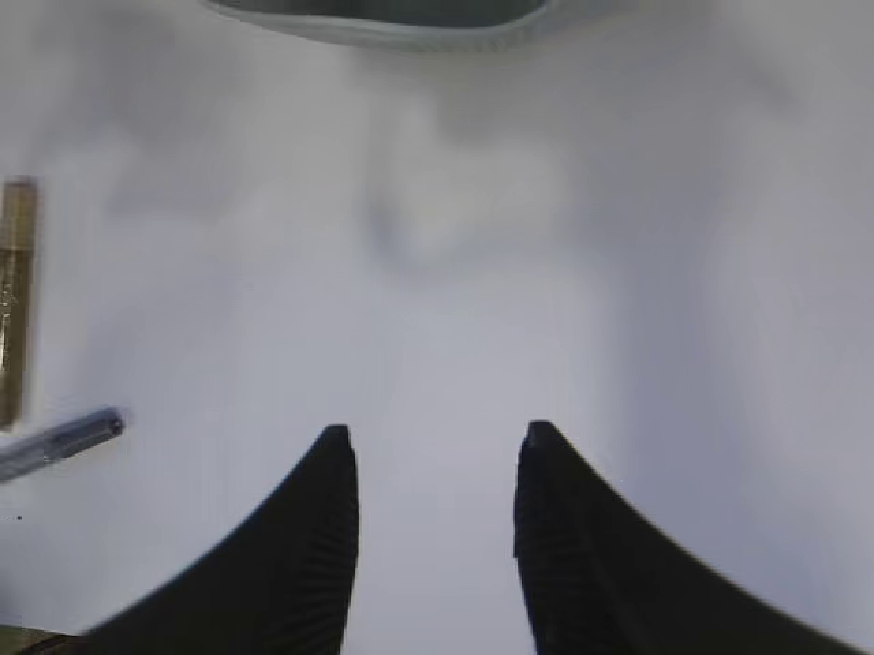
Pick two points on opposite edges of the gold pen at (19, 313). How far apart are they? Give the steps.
Physical span ≈ 12.8 cm
Edge pixels: (19, 178), (19, 420)
Span in the image = 420 - 178 = 242 px
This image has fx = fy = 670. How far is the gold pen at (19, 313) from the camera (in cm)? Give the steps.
Distance from the camera = focal length × physical span / span in the image = 670 × 12.8 / 242 = 35.4 cm
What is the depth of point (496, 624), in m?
0.337
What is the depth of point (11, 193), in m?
0.335
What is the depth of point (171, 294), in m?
0.337
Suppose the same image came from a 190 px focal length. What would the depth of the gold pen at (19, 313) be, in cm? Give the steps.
Distance from the camera = focal length × physical span / span in the image = 190 × 12.8 / 242 = 10.0 cm
